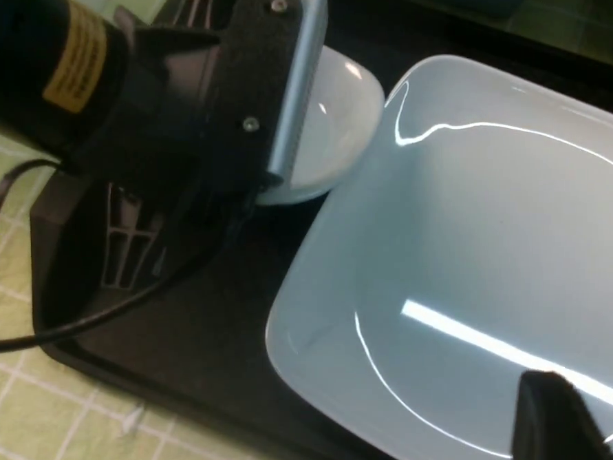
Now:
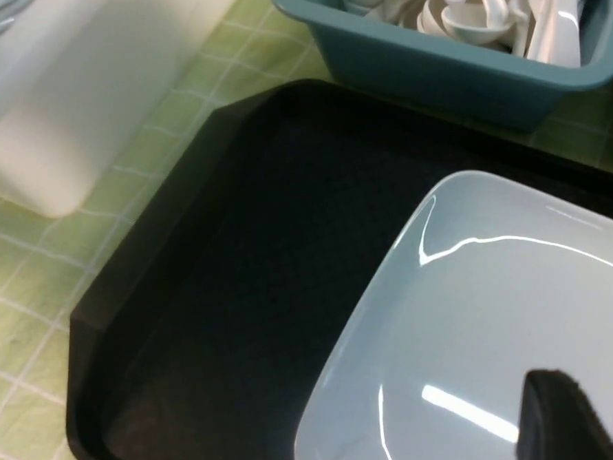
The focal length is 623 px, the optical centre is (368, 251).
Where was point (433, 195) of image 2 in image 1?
[406, 80]
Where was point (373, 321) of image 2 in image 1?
[345, 213]
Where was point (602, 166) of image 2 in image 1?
[581, 51]
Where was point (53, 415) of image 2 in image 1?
[19, 313]
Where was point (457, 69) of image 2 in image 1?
out of view
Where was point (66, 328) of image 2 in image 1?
[27, 226]
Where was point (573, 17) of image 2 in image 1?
out of view
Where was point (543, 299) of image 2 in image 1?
[518, 187]
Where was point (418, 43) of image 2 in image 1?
out of view
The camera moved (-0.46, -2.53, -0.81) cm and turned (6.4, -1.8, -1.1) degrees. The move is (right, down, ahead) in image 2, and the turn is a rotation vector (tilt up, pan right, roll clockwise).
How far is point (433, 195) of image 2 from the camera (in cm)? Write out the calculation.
Match in image 1: (406, 80)
Lens distortion: small
With the camera's turn undone = (406, 80) rotated by (-6.4, 1.8, 1.1) degrees = (427, 154)
Disparity in y = 154 - 195 = -41 px
Pixels from centre = 154 - 251 = -97 px
Depth = (focal length * move down - pixels from centre * move ahead) / disparity = (623 * (-2.53) - (-97) * (-0.81)) / (-41) = (-1576.19 - 78.57) / (-41) = -1654.76 / (-41) = 40.4 cm
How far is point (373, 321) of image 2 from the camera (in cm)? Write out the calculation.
Match in image 1: (345, 213)
Lens distortion: small
With the camera's turn undone = (345, 213) rotated by (-6.4, 1.8, 1.1) degrees = (365, 282)
Disparity in y = 282 - 321 = -39 px
Pixels from centre = 282 - 251 = 31 px
Depth = (focal length * move down - pixels from centre * move ahead) / disparity = (623 * (-2.53) - 31 * (-0.81)) / (-39) = (-1576.19 - (-25.11)) / (-39) = -1551.08 / (-39) = 39.8 cm
